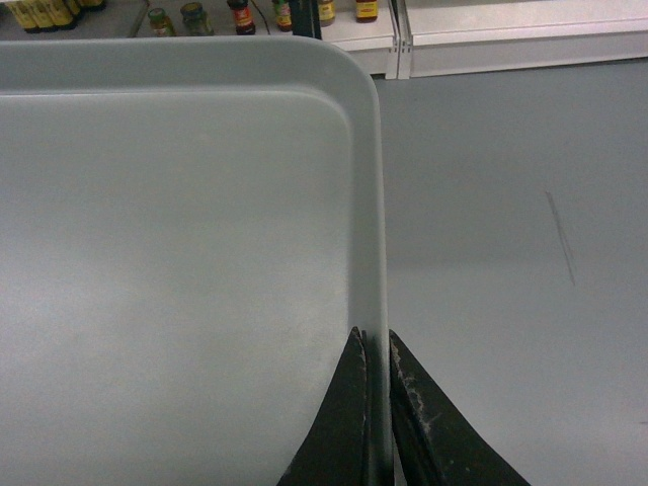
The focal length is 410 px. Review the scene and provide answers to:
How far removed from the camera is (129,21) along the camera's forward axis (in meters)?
1.47

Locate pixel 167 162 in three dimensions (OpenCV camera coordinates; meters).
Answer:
(-0.055, -0.029, 0.136)

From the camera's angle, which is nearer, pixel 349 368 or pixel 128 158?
pixel 349 368

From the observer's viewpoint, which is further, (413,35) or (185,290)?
(413,35)

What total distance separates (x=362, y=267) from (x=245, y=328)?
35mm

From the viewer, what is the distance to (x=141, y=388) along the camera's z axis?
0.10 metres

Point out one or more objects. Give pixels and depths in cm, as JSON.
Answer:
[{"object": "tray", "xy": [183, 254], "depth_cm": 11.9}]

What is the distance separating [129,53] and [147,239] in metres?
0.07

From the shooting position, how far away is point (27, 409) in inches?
3.87

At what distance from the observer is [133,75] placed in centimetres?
14.5

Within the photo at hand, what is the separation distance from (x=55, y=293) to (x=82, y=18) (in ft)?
6.10

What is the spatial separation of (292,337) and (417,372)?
0.117 feet

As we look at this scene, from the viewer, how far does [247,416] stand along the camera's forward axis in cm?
9.8

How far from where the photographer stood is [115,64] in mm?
142

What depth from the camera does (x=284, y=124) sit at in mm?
142

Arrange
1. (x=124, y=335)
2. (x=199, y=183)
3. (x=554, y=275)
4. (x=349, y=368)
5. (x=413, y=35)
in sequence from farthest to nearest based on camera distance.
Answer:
(x=413, y=35) > (x=554, y=275) > (x=199, y=183) > (x=124, y=335) > (x=349, y=368)

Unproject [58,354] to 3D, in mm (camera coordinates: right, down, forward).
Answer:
(-71, 28, 104)

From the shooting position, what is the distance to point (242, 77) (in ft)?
0.48
